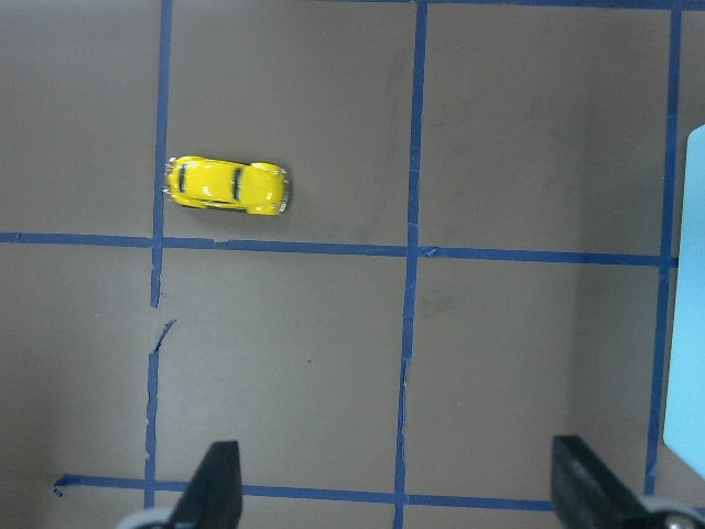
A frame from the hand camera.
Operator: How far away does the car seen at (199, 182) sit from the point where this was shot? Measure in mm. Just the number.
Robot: 457
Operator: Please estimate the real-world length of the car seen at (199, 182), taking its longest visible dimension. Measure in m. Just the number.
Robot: 0.115
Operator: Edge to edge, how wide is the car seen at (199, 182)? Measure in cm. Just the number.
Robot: 4.3
